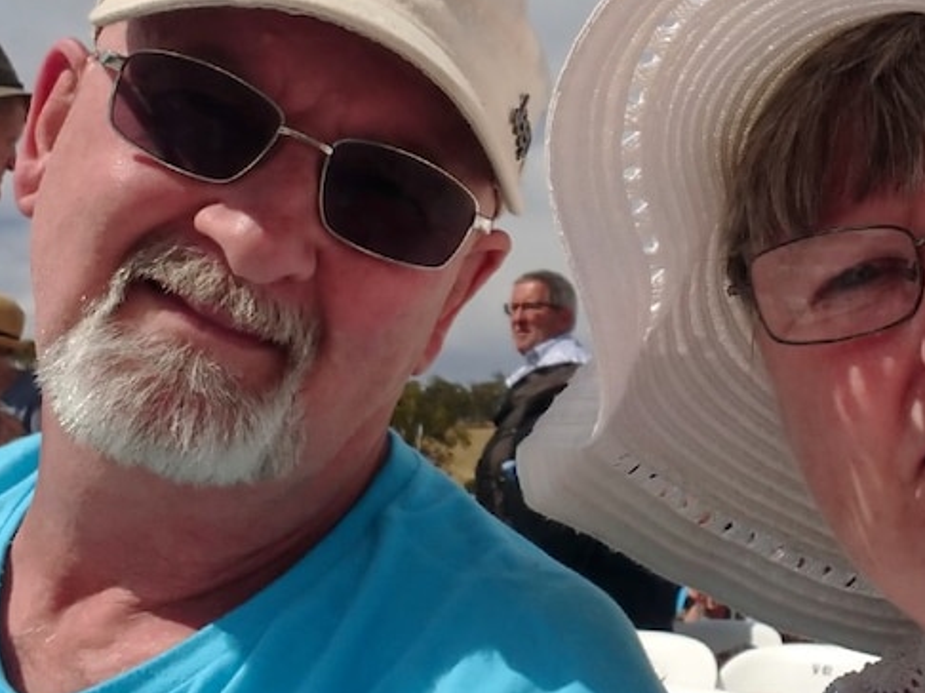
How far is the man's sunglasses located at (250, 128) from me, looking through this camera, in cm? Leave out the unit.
49.6
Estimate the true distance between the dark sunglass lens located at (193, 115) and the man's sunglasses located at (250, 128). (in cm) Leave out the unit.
1.9
